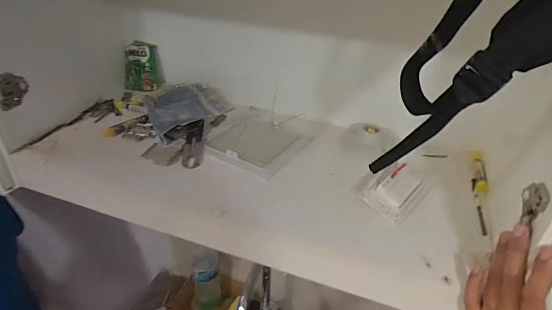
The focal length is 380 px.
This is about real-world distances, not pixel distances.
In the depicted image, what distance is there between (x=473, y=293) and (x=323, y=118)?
393mm

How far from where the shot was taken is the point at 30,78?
641 millimetres

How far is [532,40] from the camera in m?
0.266

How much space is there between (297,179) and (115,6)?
508 mm

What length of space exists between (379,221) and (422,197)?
0.236ft

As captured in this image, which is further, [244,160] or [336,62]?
[336,62]

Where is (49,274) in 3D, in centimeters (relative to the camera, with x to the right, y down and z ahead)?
(-102.2, 54.2, 171.1)

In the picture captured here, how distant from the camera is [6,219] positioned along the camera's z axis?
93.9cm

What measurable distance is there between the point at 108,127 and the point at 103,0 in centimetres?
24.9

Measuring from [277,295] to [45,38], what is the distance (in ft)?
2.743

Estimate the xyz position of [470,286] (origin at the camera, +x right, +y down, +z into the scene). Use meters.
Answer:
(0.214, 0.145, 0.417)

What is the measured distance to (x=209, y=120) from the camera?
73.4 cm

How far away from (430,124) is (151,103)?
0.518 metres

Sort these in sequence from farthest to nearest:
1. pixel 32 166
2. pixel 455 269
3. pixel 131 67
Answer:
pixel 131 67 > pixel 32 166 > pixel 455 269

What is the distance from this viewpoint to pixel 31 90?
0.643 meters

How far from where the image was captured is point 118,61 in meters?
0.807

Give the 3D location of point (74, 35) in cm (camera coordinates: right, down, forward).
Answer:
(-37.8, -22.5, 71.2)

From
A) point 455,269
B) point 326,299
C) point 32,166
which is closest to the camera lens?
point 455,269

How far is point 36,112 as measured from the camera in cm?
64.9

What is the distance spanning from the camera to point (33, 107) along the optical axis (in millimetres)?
640

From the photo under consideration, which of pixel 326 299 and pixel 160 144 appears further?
pixel 326 299

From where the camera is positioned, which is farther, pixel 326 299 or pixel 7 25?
pixel 326 299

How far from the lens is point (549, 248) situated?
357 mm
